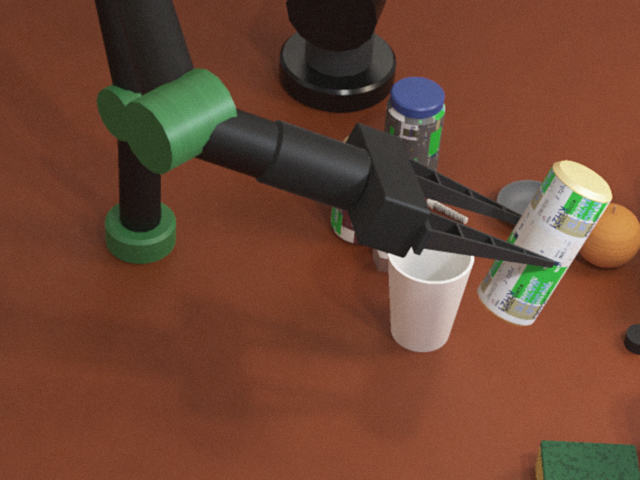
1. Report the depth value at the bolt seen at (447, 211).
6.5 feet
2. Let me know the depth of the point at (219, 59).
7.1 feet
3. Ranking the jar seen at (417, 118) and the can seen at (548, 237) by distance from the camera, which comes out farther?
the jar
4. depth of the point at (592, 478)
5.4 feet
5. distance camera the cup seen at (426, 301)
5.8 feet
